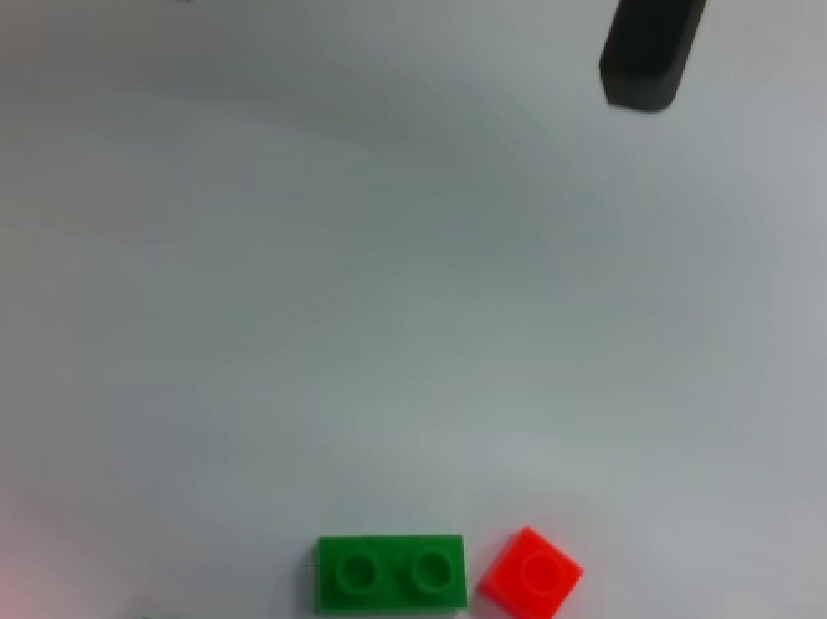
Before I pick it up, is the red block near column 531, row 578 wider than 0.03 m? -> Nope.
